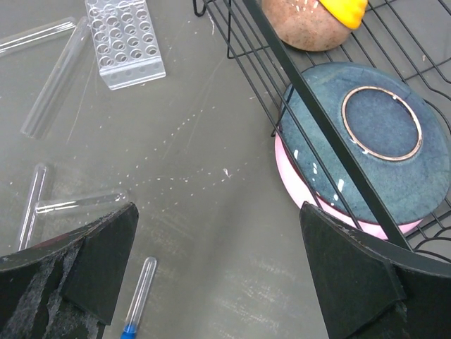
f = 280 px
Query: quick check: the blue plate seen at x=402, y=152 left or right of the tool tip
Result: right
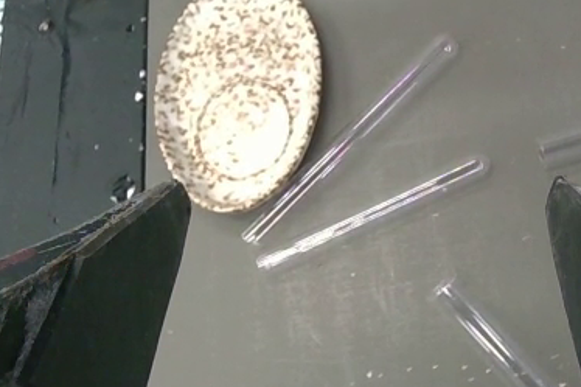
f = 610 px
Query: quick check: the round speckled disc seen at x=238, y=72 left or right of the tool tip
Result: left
